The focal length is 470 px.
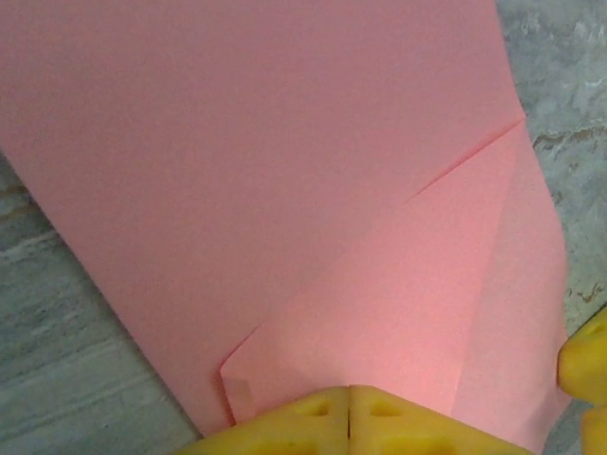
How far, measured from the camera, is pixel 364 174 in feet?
0.292

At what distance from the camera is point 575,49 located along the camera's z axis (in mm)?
121

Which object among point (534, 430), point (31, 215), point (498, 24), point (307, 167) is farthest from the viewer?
point (534, 430)

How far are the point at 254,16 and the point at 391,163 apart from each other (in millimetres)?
37

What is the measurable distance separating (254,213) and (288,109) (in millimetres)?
18

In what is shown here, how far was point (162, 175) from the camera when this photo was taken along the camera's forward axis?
2.76 inches

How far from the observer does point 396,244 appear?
95 mm

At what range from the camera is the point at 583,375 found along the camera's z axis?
0.437 feet

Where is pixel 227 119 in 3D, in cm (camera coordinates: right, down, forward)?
(-1.2, -1.7, 7.4)

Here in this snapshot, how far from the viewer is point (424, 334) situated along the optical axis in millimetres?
102

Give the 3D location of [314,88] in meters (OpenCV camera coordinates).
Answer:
(0.002, -0.024, 0.081)

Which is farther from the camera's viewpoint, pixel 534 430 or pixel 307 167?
pixel 534 430

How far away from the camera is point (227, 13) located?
72mm

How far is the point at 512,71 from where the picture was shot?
108 mm

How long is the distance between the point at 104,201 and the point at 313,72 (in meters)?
0.039

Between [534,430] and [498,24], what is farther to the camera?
[534,430]

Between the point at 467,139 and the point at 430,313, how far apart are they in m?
0.040

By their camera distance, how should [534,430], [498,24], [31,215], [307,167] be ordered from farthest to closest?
[534,430] > [498,24] > [307,167] > [31,215]

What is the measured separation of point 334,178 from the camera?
0.281 feet

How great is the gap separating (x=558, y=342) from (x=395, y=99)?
0.095 meters

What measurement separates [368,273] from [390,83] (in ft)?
0.121

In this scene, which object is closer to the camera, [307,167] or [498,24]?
[307,167]

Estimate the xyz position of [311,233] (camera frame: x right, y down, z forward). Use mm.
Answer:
(1, 1, 85)
